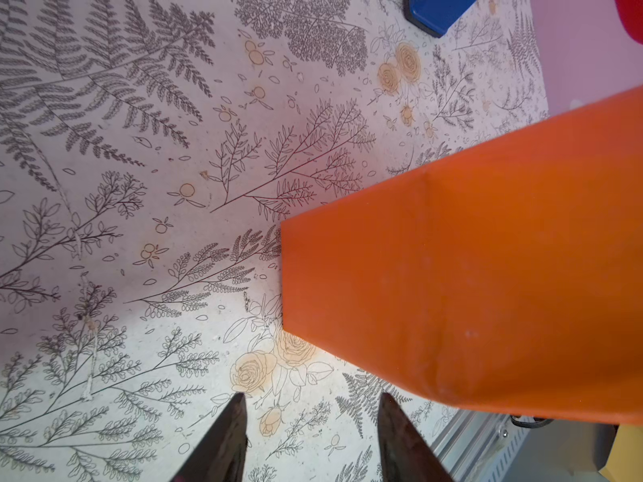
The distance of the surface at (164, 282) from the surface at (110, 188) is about 5.8 cm.
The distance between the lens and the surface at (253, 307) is 19.0 cm.
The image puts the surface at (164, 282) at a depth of 16.1 cm.
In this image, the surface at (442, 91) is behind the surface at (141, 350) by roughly 18.3 cm.
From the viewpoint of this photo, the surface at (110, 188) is 15.0 cm away.
